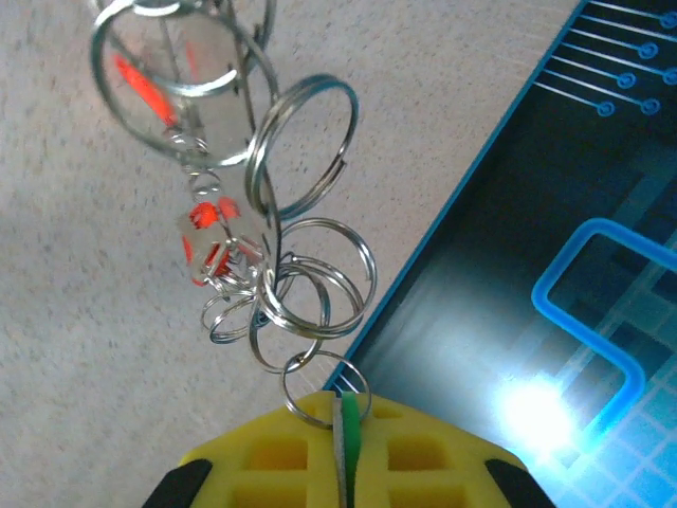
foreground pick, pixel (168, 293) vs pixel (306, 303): pixel (168, 293)
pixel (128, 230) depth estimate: 10.8 inches
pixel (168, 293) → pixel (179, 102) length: 6.1 inches
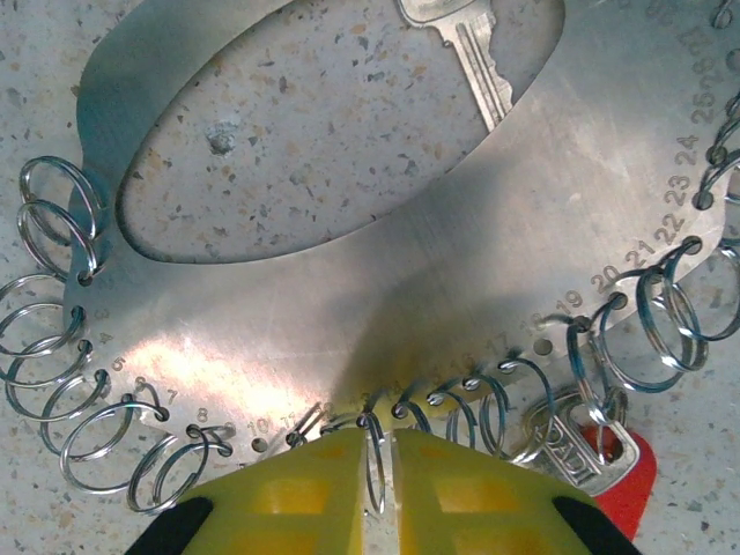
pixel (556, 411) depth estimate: 4.3 inches
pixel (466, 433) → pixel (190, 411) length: 2.9 inches
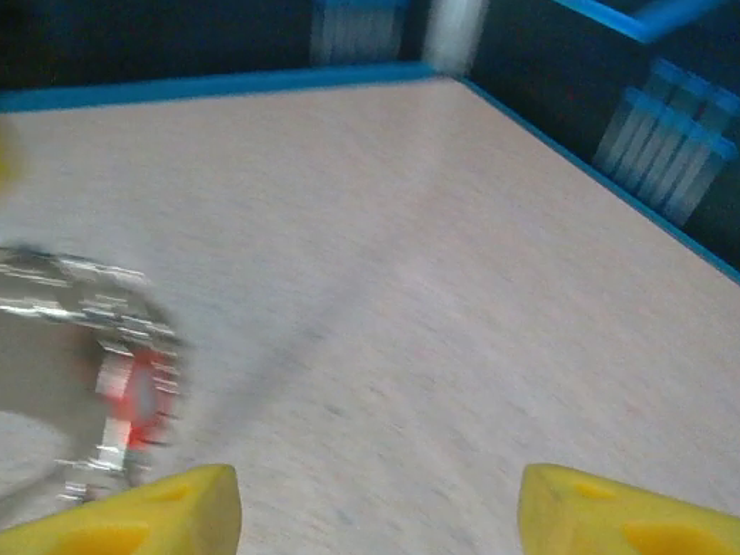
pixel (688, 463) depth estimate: 14.3 inches
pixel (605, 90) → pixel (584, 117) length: 1.7 inches
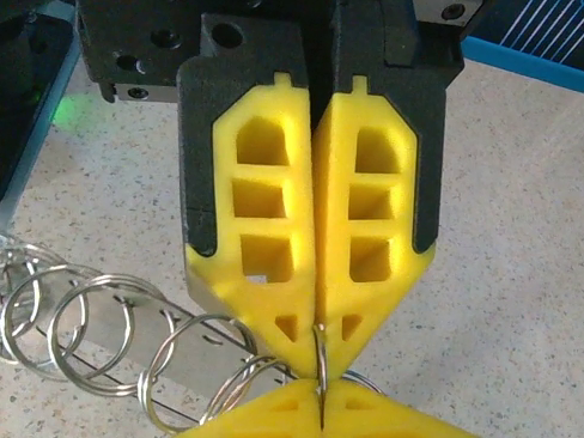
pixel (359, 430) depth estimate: 2.7 inches
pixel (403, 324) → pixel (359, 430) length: 11.8 inches
